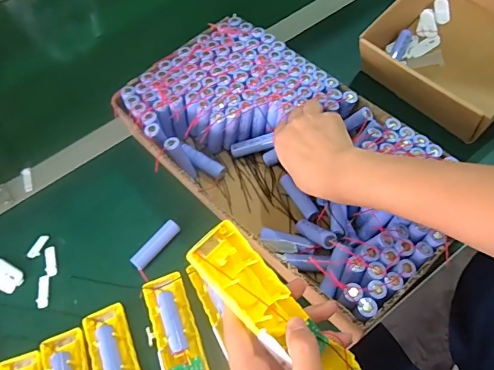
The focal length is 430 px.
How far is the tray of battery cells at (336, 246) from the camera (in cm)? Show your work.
Edge pixels: (165, 57), (434, 262)
Real span ≈ 41.1 cm
Span in the image = √((434 − 165)² + (262 − 57)²) = 338 px
Distance = focal length × real span ÷ span in the image = 430 × 41.1 ÷ 338 = 52.3 cm
